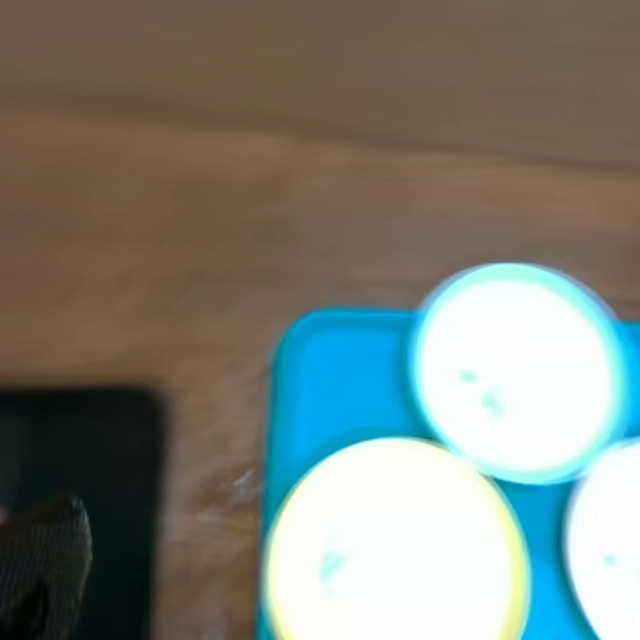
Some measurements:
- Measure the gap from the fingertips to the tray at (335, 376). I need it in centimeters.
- ~39.1 centimeters
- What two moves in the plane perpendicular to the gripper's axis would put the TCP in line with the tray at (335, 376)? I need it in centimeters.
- Left 3.0 centimeters; down 18.2 centimeters
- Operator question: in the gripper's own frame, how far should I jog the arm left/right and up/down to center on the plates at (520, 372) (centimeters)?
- Right 12.9 centimeters; down 18.8 centimeters
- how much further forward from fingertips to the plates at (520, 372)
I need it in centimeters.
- ~36.1 centimeters
